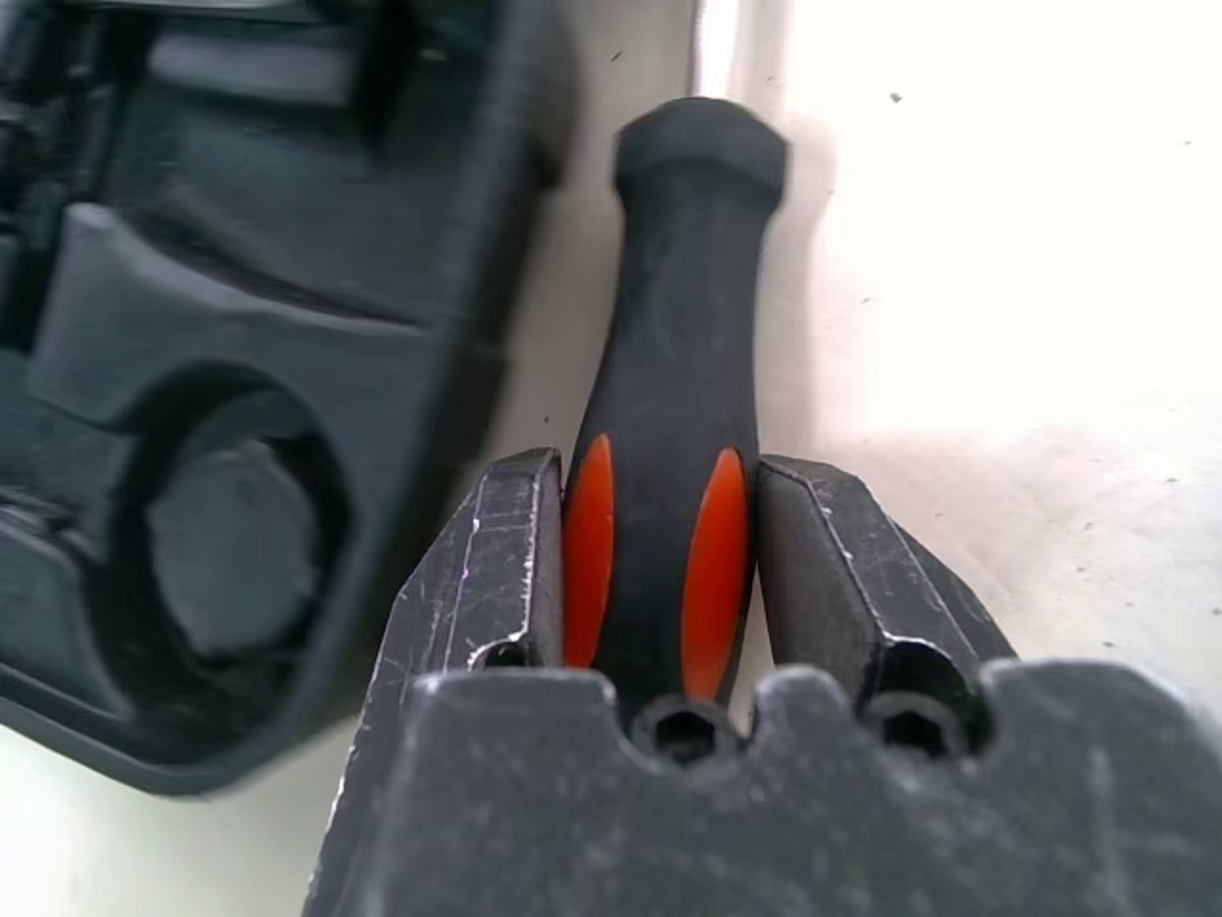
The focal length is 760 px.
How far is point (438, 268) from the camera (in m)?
0.093
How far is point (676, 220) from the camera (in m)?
0.093
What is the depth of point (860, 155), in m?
0.110
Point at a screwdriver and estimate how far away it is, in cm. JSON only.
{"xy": [659, 543], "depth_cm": 8.5}
